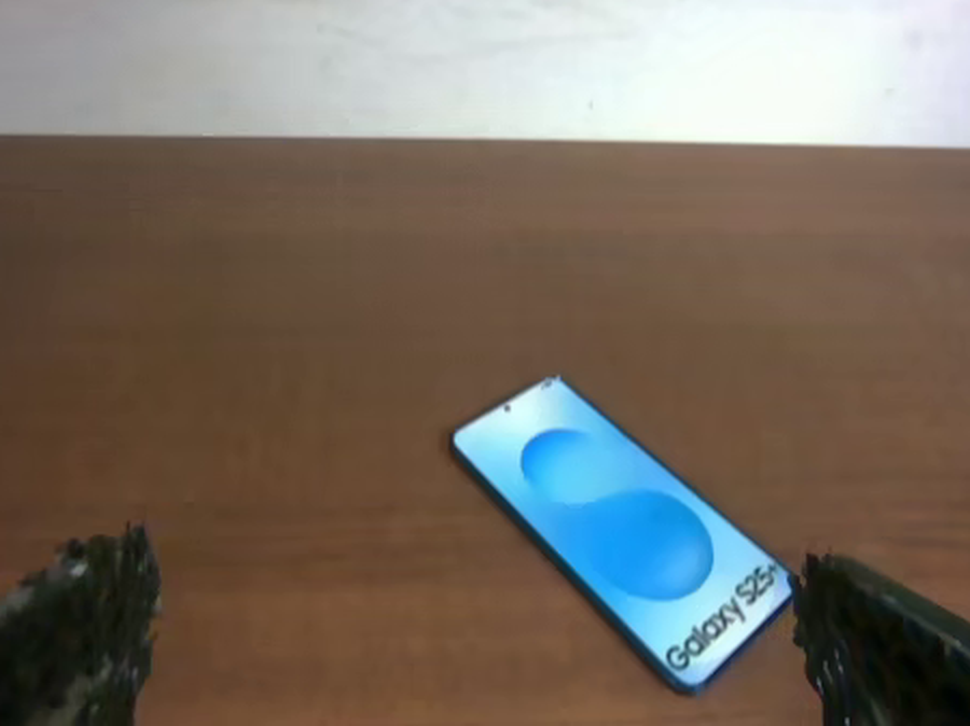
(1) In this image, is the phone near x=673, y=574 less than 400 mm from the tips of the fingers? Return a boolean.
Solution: True
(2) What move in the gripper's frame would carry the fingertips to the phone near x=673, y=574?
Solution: 78 mm to the right, then 148 mm down, then 152 mm forward
